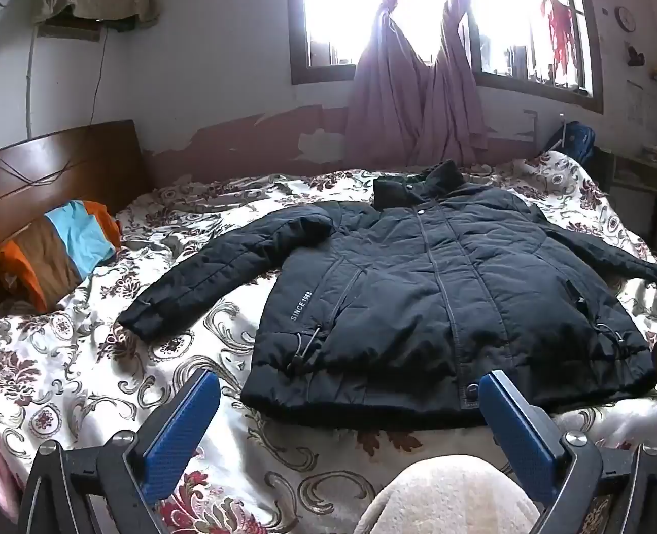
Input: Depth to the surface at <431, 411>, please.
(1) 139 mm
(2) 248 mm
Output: 2
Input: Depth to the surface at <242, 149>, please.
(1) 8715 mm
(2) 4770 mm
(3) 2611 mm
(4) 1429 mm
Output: 4
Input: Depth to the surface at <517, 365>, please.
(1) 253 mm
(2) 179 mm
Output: 1
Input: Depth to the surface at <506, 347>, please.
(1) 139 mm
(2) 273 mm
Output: 2
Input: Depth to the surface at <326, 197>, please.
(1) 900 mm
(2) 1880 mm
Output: 1
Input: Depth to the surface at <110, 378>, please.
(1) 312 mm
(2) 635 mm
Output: 1
